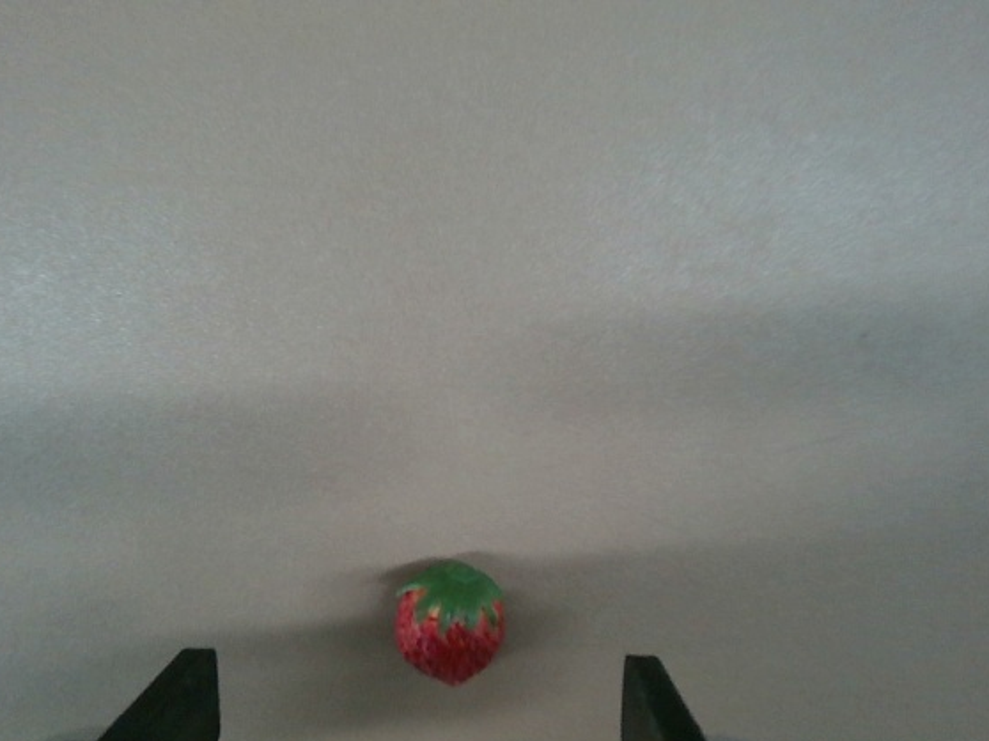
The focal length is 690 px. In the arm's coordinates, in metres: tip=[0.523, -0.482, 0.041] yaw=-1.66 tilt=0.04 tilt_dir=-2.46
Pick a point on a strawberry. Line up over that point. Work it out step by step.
Strawberry: at (449, 616)
Where the gripper would land: (424, 650)
Gap right in the image ≈ 0.007 m
Gap up in the image ≈ 0.010 m
Image right, in the arm's axes = (cos(yaw), sin(yaw)) = (cos(-1.66), sin(-1.66)) = (-0.089, -0.996)
Image up, in the arm's axes = (-sin(yaw), cos(yaw)) = (0.996, -0.089)
Move = gap right × image right + gap up × image up = 0.007 × (-0.089, -0.996) + 0.010 × (0.996, -0.089) = (0.009, -0.008) m
Target = tip + move = (0.523, -0.482) + (0.009, -0.008) = (0.532, -0.490) m
Distance to move = √(0.009² + (-0.008)²) = 0.012 m
Lined up already (within 0.02 m)? 0.012 < 0.02, so yes
